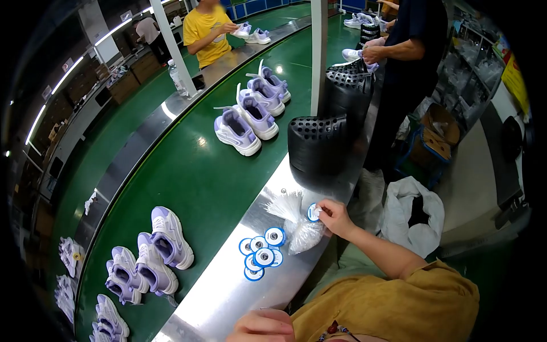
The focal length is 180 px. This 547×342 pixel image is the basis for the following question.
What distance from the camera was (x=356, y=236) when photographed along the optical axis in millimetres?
356

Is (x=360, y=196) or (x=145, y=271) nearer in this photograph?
(x=145, y=271)

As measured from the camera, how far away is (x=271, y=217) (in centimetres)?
45.6

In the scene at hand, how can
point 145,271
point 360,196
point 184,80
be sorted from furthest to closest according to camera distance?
point 360,196
point 184,80
point 145,271

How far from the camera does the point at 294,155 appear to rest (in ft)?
1.609

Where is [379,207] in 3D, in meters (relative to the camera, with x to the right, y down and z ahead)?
(0.713, 0.289, 0.948)

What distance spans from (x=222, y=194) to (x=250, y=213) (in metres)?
0.116

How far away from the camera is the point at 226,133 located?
58.8 cm

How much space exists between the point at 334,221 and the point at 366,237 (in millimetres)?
94

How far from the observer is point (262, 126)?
57.6cm

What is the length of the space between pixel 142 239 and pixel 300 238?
507mm

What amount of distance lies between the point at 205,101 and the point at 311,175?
64.1 cm

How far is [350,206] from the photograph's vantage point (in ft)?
3.142

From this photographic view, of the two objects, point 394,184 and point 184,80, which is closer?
point 184,80

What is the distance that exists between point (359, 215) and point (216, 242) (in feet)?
2.695

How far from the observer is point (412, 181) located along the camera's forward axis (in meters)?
0.860

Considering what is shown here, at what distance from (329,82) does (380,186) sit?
0.804m

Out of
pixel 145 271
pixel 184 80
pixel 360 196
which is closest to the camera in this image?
pixel 145 271

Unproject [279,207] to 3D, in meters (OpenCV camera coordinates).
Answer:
(0.025, 0.118, 0.457)

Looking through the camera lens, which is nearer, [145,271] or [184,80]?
[145,271]

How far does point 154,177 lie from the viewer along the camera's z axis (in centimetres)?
60.9

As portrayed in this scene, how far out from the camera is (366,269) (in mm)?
377

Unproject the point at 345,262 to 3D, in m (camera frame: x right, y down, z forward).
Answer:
(0.251, 0.332, 0.473)
